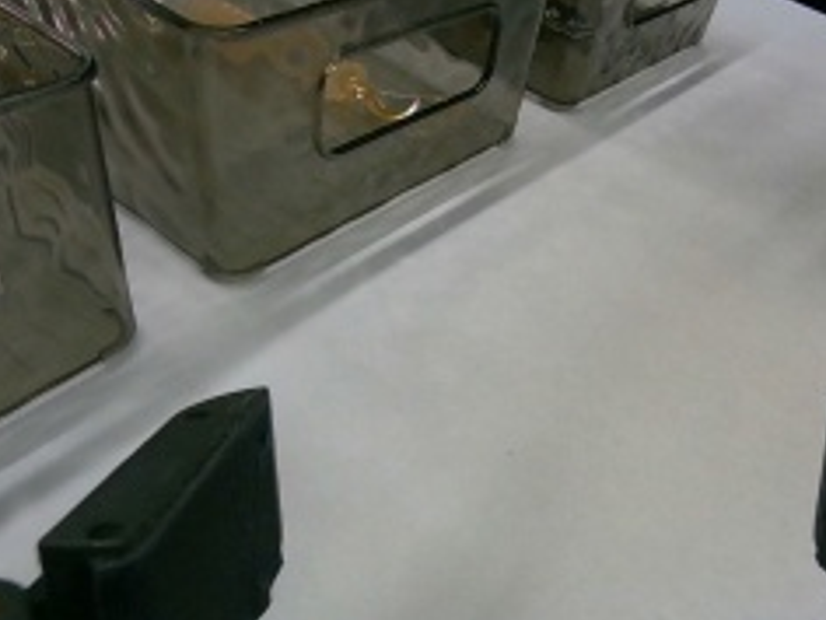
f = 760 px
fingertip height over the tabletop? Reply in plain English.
The drop is 7.3 cm.
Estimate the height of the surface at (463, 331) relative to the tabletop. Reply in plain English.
Its height is 0.0 cm.
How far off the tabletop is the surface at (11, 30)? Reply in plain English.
Its height is 7.2 cm.
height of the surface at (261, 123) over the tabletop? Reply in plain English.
It's 5.1 cm up.
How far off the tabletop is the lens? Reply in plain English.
It's 15.6 cm up.
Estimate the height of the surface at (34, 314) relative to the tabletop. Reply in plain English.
Its height is 2.6 cm.
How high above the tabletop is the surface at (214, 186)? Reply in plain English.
Its height is 3.4 cm.
